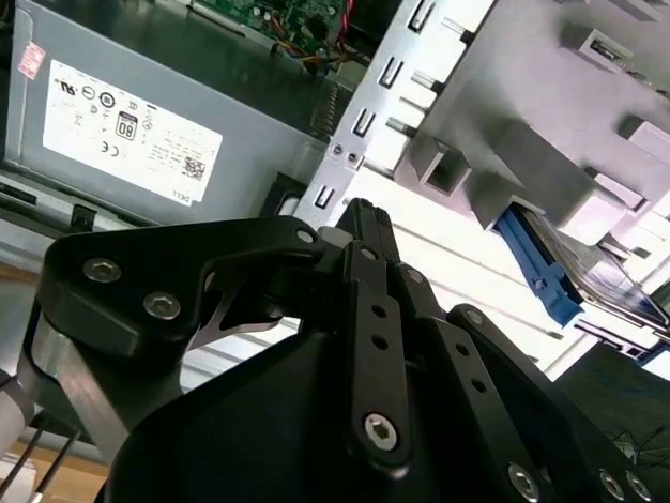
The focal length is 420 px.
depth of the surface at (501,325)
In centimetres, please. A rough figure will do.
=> That's 45cm.
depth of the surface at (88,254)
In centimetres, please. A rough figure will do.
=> That's 8cm.
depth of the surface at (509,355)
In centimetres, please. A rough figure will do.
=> That's 11cm.
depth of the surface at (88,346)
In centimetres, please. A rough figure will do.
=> That's 7cm.
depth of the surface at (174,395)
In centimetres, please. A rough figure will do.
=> That's 7cm.
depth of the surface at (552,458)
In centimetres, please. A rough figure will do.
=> That's 9cm.
